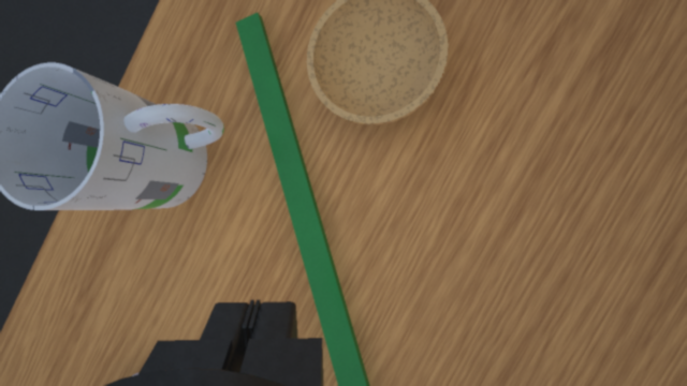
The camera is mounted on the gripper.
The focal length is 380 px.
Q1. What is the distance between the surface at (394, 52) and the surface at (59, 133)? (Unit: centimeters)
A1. 23 cm.

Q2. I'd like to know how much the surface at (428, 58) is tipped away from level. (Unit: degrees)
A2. 39 degrees.

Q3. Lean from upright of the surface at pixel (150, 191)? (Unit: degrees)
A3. 2 degrees.

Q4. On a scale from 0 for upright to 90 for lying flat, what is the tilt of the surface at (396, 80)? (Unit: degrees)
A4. 90 degrees.

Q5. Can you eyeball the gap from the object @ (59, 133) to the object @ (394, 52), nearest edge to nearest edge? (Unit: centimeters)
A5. 6 cm.

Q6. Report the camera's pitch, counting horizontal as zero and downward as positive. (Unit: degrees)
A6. 76 degrees.

